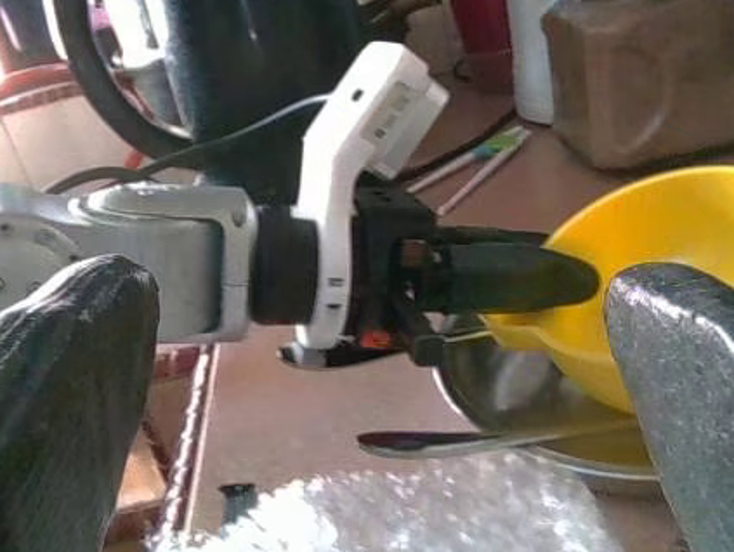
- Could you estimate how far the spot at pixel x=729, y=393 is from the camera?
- 3 inches
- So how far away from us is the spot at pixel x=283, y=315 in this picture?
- 10 inches
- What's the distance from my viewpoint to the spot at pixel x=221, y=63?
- 19 inches
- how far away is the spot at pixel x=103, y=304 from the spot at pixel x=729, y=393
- 3 inches
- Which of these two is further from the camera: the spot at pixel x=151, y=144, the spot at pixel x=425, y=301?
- The spot at pixel x=151, y=144
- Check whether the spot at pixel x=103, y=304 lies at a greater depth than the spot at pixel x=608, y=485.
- No
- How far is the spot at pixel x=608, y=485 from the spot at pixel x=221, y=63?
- 15 inches
